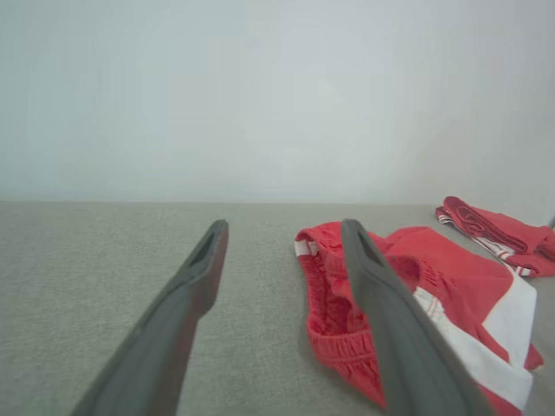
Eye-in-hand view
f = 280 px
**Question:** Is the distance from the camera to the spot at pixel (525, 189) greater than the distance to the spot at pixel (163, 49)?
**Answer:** Yes.

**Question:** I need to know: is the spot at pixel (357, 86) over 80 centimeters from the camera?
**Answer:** No.

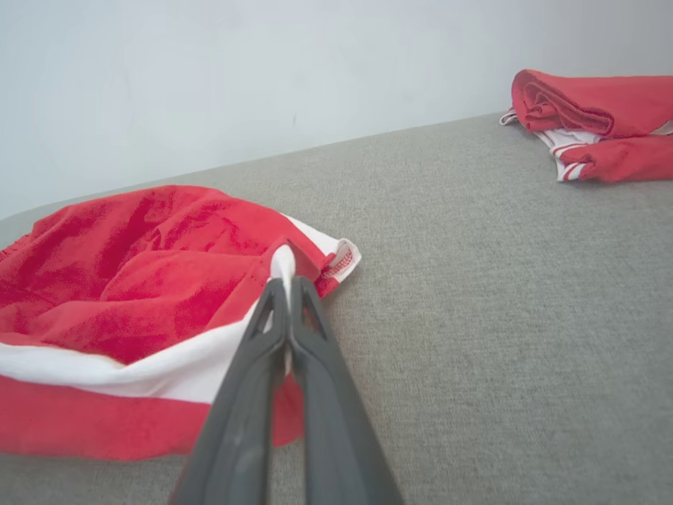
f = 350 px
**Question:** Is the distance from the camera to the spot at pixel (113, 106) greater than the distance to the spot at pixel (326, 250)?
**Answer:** Yes.

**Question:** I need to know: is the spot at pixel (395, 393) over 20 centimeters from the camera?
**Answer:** No.

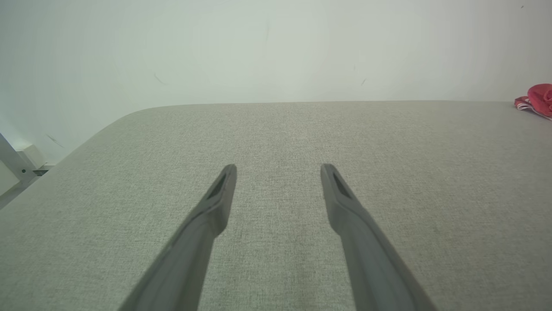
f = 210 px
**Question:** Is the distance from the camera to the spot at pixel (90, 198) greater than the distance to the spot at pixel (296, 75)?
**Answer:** No.

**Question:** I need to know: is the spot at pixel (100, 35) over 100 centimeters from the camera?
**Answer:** No.

